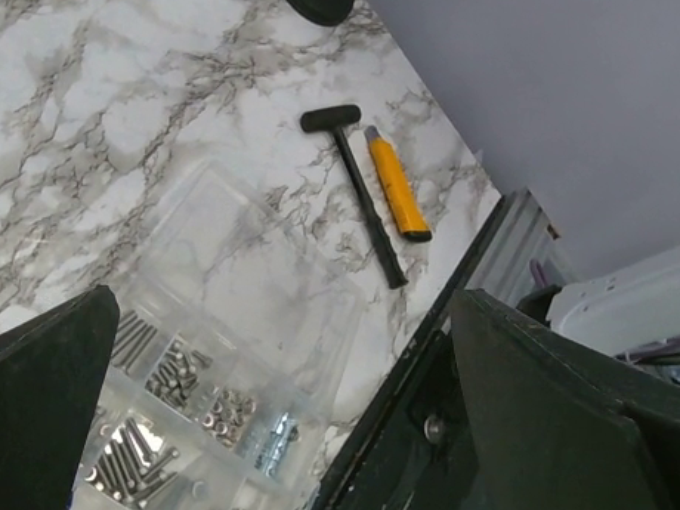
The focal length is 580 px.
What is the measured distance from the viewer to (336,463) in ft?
1.71

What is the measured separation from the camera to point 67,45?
45.2 centimetres

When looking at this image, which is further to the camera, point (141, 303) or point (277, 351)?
point (277, 351)

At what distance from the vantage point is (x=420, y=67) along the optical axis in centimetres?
78.5

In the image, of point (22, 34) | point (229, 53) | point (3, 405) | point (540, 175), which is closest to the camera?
point (3, 405)

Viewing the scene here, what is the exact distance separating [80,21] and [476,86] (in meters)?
0.50

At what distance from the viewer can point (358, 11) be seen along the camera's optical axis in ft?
2.32

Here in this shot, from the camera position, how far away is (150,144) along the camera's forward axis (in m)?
0.48

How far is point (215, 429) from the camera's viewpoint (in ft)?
1.47

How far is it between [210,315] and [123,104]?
191mm

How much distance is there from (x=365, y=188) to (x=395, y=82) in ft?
0.59

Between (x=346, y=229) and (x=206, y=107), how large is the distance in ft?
0.61

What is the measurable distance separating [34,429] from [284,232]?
44.7 cm

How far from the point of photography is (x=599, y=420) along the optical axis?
0.08m

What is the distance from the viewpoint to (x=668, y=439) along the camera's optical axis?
0.06 meters

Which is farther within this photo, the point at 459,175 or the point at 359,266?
the point at 459,175

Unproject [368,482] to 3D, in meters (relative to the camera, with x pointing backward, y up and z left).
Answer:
(-0.538, -0.208, -0.026)

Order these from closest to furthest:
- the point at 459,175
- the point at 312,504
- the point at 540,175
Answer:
the point at 312,504 < the point at 459,175 < the point at 540,175

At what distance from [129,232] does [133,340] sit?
0.281ft

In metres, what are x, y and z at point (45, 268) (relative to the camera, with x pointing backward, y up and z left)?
(-0.401, -0.010, 0.210)

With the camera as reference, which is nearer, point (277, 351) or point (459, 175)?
point (277, 351)

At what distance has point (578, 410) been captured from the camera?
8.4cm

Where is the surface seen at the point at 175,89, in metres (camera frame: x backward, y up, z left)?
(-0.507, 0.148, 0.148)
